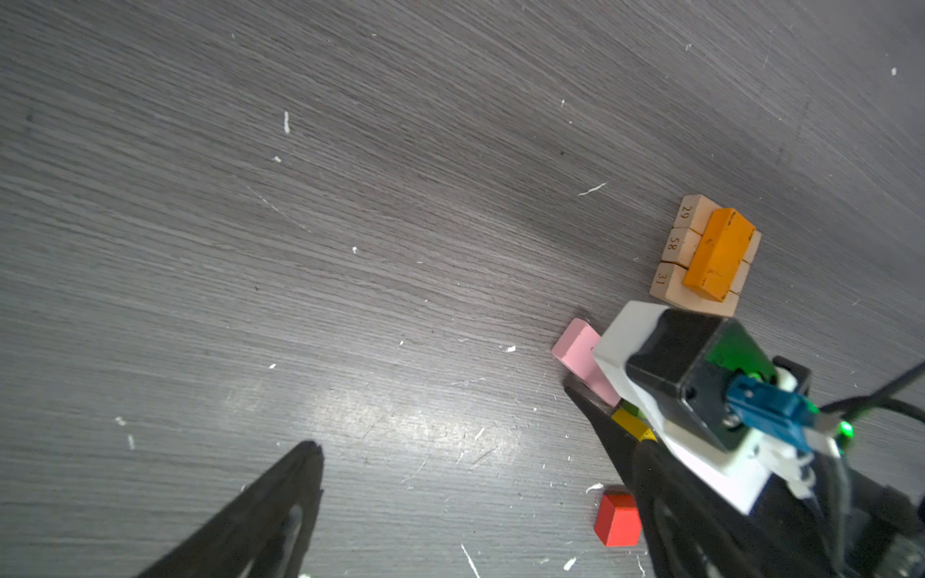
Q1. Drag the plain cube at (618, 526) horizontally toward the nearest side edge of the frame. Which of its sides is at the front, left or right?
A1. Right.

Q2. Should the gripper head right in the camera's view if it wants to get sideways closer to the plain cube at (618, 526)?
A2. Yes.

